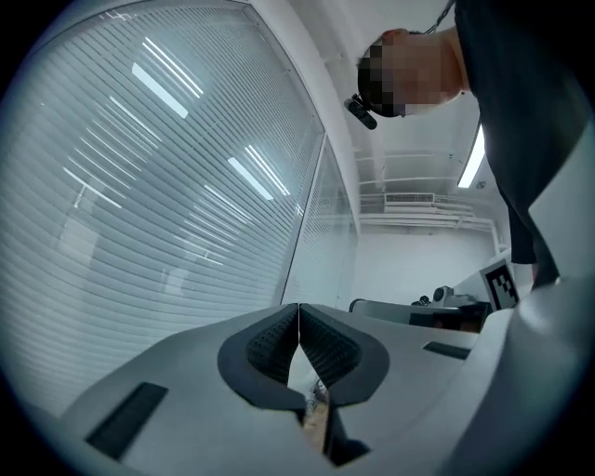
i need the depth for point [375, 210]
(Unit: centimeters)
Looks like 252 cm.

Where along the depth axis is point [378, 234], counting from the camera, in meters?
2.64 m.

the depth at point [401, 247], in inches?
93 in.

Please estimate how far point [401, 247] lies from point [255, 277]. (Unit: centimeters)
They're about 290 cm apart.

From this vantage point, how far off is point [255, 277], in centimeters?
I'd say 45 cm.

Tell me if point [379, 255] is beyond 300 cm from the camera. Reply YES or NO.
NO

